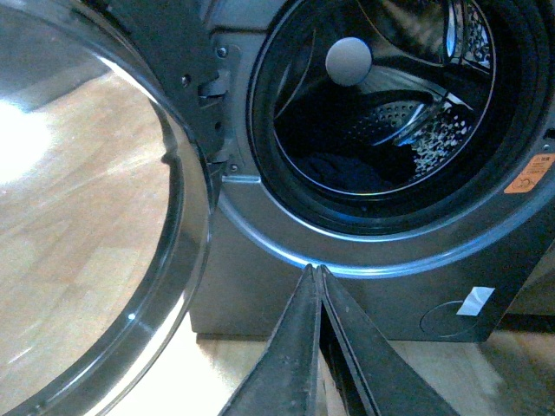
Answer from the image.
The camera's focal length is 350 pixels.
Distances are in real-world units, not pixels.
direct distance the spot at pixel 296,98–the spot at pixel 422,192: 39.8 centimeters
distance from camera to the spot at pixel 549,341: 72.7 centimeters
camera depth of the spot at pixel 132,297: 37.0 centimeters
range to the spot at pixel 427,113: 84.9 centimeters
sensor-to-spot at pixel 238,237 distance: 53.7 centimeters
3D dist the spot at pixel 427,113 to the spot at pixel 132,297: 78.7 centimeters
